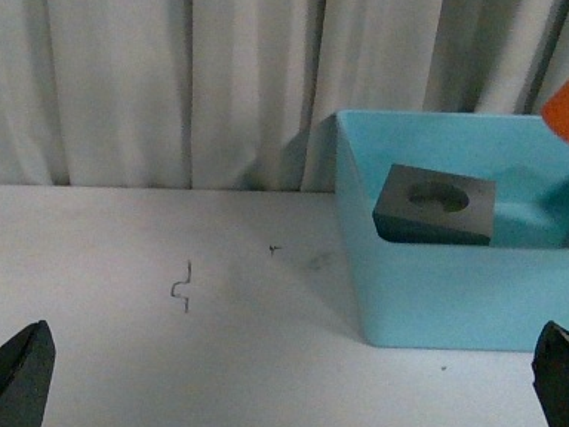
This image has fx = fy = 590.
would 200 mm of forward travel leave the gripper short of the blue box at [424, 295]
Yes.
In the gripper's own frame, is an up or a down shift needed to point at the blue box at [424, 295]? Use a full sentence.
To aim directly at the blue box at [424, 295], the end effector must shift, in its own frame, down.
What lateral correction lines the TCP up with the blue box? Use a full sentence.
The lateral shift required before the jaws line up with the blue box is 132 mm to the right.
